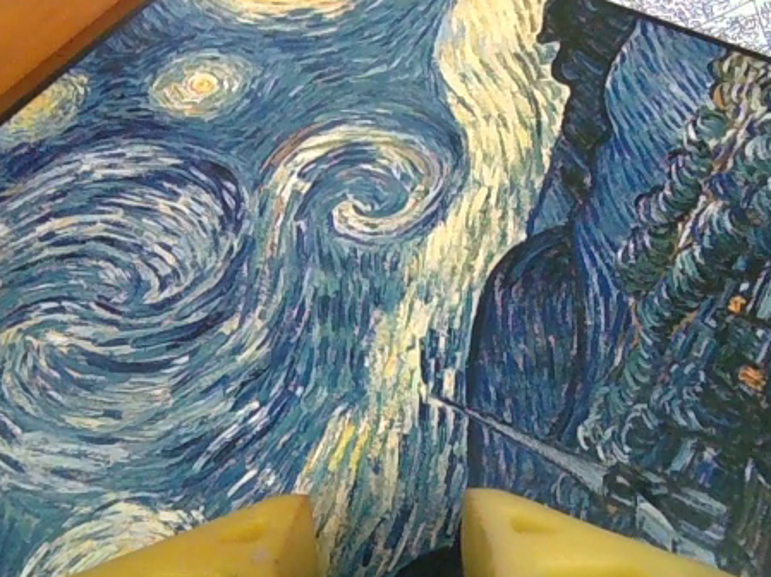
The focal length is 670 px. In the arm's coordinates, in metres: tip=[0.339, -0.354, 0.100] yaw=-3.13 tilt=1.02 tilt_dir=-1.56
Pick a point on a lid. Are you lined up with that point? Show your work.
Lid: pixel (251, 303)
Where the gripper would land if lowered vertically: (388, 529)
Gap right in the image: about -0.023 m
Gap up in the image: about 0.036 m
Image right, in the arm's axes = (cos(yaw), sin(yaw)) = (cos(-3.13), sin(-3.13)) = (-1.000, -0.012)
Image up, in the arm's axes = (-sin(yaw), cos(yaw)) = (0.012, -1.000)
Move = gap right * image right + gap up * image up = -0.023 * (-1.000, -0.012) + 0.036 * (0.012, -1.000) = (0.023, -0.036) m
Target = tip + move = (0.339, -0.354) + (0.023, -0.036) = (0.362, -0.390) m
Distance to move = sqrt(0.023^2 + (-0.036)^2) = 0.043 m
Lined up (within 0.02 m)? 0.043 >= 0.02, so no
